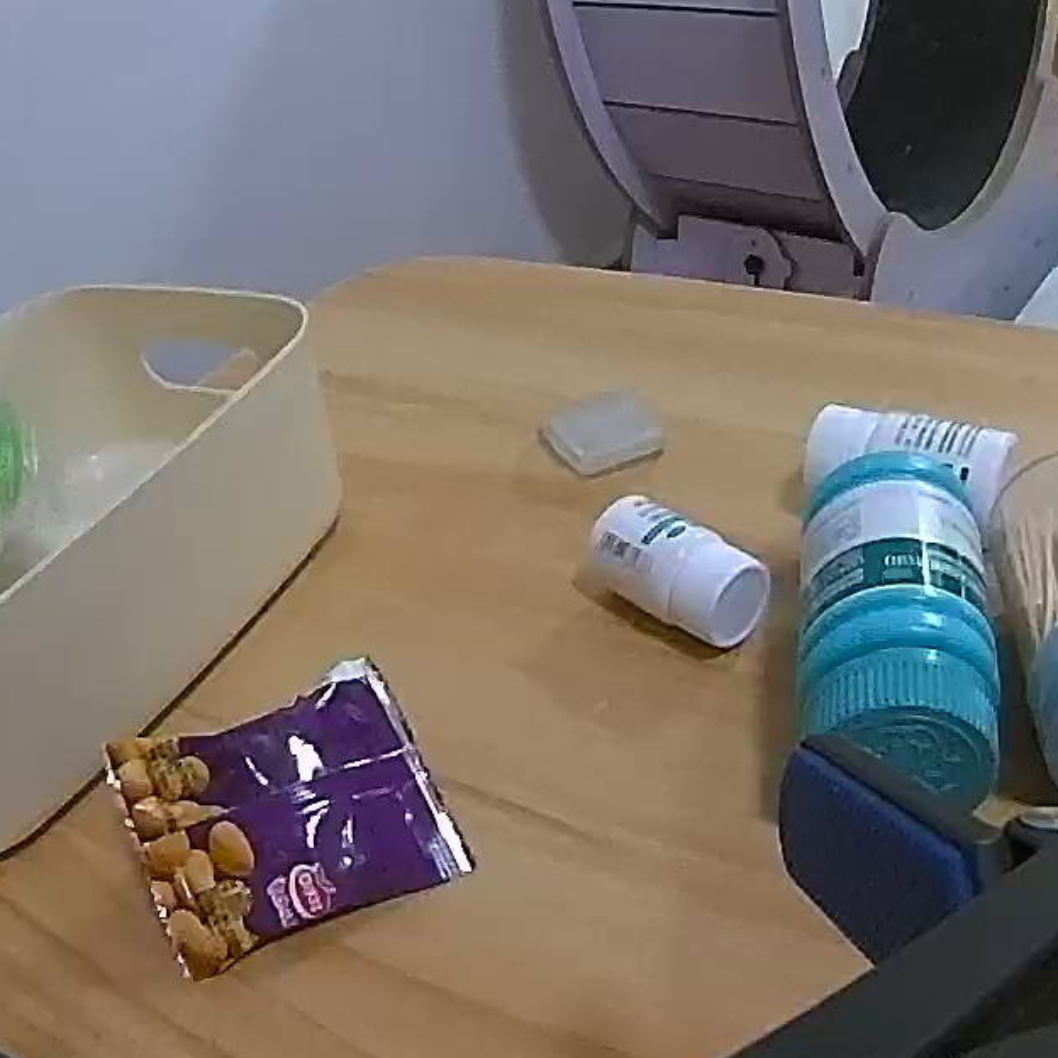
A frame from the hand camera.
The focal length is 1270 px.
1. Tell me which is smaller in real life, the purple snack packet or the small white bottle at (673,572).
the small white bottle
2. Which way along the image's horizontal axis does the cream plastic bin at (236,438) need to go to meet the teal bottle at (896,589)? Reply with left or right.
right
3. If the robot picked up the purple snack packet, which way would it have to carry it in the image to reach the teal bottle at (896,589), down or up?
up
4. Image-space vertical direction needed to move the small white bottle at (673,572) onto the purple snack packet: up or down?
down
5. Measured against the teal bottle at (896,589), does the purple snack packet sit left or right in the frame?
left
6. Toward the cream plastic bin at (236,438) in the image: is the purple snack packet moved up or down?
up
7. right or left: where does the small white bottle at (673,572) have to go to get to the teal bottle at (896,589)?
right
